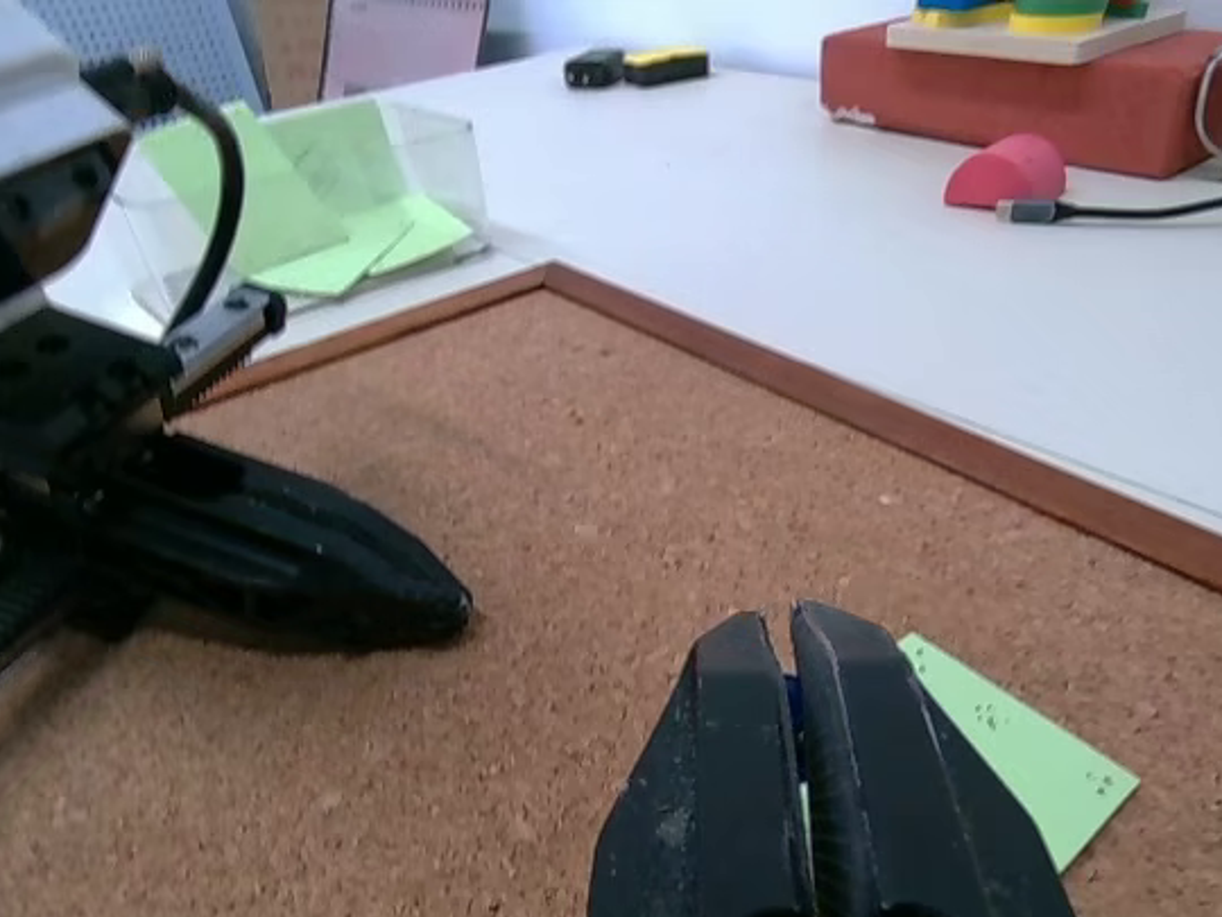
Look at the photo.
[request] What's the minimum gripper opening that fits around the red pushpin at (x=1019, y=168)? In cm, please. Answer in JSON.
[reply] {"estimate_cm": 2.6}
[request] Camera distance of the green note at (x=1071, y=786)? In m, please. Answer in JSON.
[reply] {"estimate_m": 0.152}
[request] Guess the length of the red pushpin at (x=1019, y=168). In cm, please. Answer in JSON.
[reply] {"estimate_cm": 5.7}
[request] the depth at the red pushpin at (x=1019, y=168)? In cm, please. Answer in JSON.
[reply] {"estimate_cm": 42.2}
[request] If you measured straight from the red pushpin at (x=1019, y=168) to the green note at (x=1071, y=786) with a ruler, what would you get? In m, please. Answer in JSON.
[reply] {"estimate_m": 0.360}
